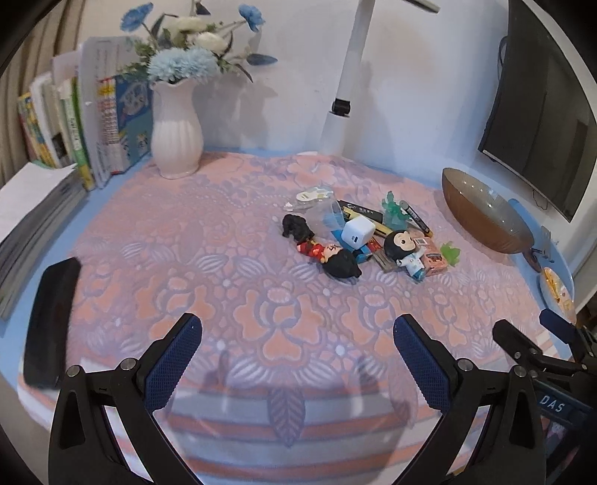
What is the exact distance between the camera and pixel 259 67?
355 mm

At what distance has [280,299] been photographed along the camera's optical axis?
0.209 m

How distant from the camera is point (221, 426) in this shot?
12.0 centimetres

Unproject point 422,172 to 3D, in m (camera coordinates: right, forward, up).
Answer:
(0.343, 0.530, 0.207)

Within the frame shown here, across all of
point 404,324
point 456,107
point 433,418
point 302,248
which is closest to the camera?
point 404,324

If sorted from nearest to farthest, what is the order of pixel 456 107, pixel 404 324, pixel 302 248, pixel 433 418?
pixel 404 324
pixel 433 418
pixel 302 248
pixel 456 107

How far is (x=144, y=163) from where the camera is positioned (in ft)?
1.224

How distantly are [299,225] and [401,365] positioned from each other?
18.3 cm

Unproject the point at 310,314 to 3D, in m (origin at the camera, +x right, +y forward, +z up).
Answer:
(0.013, 0.202, -0.059)

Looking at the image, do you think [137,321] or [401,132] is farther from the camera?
[401,132]

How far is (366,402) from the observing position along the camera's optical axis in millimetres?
147

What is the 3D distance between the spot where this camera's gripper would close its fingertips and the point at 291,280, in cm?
9.6

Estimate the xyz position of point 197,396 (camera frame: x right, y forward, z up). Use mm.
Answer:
(-72, 132, -108)

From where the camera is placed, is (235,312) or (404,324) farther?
(235,312)

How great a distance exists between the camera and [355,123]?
448 mm

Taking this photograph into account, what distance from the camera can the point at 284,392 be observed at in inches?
5.82

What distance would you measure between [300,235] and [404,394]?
195 millimetres

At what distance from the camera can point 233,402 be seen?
0.135 meters

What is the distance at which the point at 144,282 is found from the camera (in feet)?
0.616

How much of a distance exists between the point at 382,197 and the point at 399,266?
0.173 meters

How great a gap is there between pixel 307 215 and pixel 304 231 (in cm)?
5.8

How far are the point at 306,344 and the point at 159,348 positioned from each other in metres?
0.131

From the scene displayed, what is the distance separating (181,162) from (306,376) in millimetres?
345

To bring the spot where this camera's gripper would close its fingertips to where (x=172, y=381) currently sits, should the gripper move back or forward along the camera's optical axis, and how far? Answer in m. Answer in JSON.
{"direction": "back", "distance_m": 0.059}

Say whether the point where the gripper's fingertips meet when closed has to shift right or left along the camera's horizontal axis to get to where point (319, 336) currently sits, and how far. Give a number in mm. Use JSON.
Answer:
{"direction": "right", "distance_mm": 20}

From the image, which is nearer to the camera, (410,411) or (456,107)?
(410,411)

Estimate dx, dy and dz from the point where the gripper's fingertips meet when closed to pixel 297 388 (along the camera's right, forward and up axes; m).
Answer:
(0.001, 0.021, -0.071)
